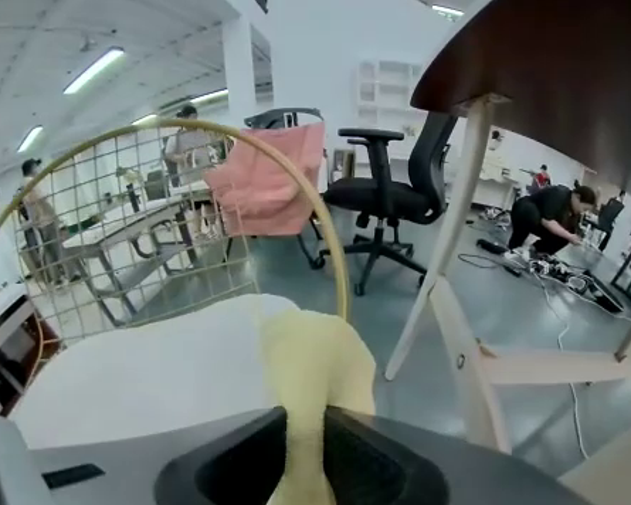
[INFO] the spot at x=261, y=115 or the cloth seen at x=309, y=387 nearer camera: the cloth seen at x=309, y=387
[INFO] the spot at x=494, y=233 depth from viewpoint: 2.0 m
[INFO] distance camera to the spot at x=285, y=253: 1.5 m
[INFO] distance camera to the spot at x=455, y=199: 0.3 m
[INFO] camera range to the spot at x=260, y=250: 1.6 m
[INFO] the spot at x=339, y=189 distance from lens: 1.0 m
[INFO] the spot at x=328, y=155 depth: 2.6 m
